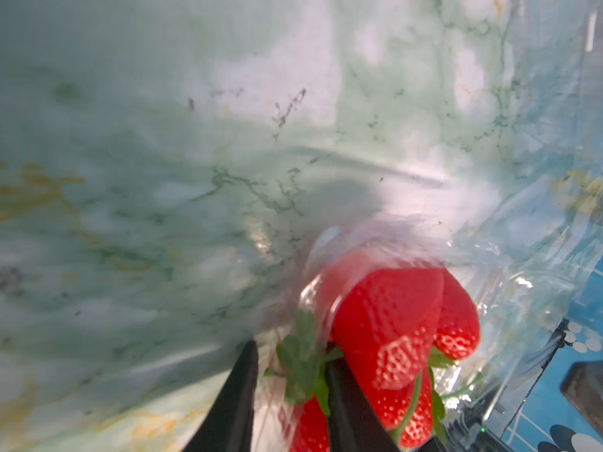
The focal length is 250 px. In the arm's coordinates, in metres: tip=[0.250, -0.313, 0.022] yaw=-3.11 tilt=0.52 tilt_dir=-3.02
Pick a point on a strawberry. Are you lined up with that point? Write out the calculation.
Strawberry: at (459, 327)
Where the gripper would land: (286, 355)
Offset right in the picture ≈ 0.070 m
Offset up in the picture ≈ 0.000 m
Picture right, in the arm's axes = (cos(yaw), sin(yaw)) = (cos(-3.11), sin(-3.11)) = (-1.000, -0.032)
Picture up, in the arm's axes = (-sin(yaw), cos(yaw)) = (0.032, -1.000)
Move = offset right · picture right + offset up · picture up = 0.070 · (-1.000, -0.032) + 0.000 · (0.032, -1.000) = (-0.070, -0.002) m
Target = tip + move = (0.250, -0.313) + (-0.070, -0.002) = (0.180, -0.315) m
Distance to move = √((-0.070)² + (-0.002)²) = 0.070 m
Lined up (within 0.02 m)? 0.070 ≥ 0.02, so no
